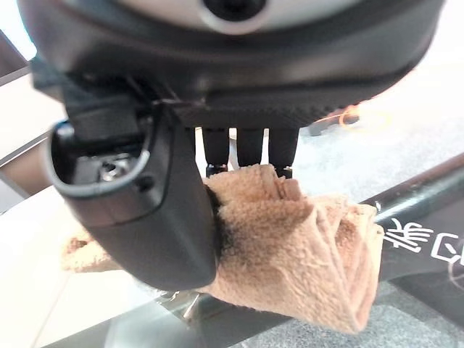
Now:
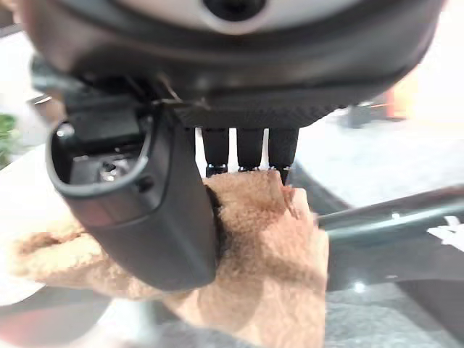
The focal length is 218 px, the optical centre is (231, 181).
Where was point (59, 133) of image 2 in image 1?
on the gripper
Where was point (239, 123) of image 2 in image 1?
on the gripper
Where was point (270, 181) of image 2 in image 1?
moved
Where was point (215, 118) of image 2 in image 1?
on the gripper
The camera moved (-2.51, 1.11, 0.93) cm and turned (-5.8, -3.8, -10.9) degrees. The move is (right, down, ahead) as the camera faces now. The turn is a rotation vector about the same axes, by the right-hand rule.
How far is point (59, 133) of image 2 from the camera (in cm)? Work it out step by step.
Same point in image 1: it moves with the camera, so can't triangulate
Depth by eye ~ 6.1 cm
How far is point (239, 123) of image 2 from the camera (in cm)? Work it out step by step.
Same point in image 1: it moves with the camera, so can't triangulate
Depth by eye ~ 8.1 cm
